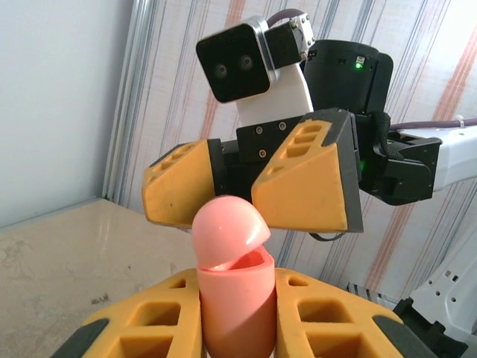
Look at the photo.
will need to grip the lid, how wide is it
Answer: Around 2.0 cm, I'd say.
